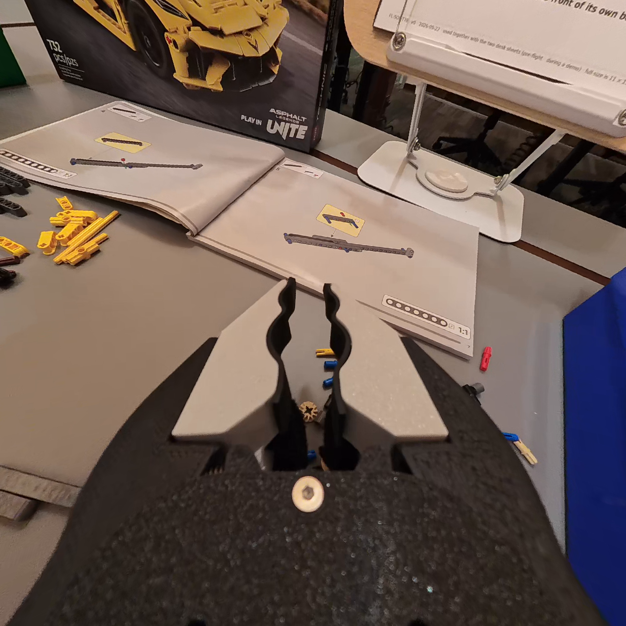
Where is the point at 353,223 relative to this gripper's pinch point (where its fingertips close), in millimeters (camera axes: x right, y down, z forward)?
(46, -85, 141)

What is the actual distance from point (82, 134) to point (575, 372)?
0.562 metres

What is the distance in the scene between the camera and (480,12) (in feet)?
0.716

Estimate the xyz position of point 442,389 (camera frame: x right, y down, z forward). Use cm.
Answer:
(3.7, 2.2, 7.5)

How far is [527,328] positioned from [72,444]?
35.3 cm

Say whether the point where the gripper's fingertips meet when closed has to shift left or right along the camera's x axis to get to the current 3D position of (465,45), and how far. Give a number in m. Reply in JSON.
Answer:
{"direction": "right", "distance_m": 0.133}

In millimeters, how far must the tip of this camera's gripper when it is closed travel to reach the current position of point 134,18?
422

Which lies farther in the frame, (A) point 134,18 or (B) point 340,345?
(A) point 134,18

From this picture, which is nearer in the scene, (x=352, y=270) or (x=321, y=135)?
(x=352, y=270)

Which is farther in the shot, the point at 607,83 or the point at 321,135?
the point at 321,135

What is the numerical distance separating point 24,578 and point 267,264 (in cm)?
21.9

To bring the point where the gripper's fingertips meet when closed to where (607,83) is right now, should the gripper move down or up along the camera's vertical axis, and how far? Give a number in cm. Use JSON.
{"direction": "up", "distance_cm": 16.3}

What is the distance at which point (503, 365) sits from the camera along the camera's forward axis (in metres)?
0.218

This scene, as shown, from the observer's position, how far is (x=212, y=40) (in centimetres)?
30.6

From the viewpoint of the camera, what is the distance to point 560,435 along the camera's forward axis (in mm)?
191

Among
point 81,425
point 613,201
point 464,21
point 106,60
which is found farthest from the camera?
point 613,201

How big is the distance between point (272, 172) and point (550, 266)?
0.350 m

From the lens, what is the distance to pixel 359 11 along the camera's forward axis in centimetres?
25.2

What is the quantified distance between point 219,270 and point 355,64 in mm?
2777

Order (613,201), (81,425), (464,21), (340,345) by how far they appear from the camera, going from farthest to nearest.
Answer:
(613,201), (464,21), (81,425), (340,345)

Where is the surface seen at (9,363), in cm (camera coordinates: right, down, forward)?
(-18.8, 3.1, 16.3)

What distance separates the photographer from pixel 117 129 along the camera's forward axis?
0.332 metres

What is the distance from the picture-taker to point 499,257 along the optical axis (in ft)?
0.999

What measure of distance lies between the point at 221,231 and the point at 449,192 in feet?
1.000

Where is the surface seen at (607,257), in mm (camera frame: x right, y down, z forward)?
(378, -71, 337)

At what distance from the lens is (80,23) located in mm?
326

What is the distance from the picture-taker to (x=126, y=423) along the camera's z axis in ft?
0.217
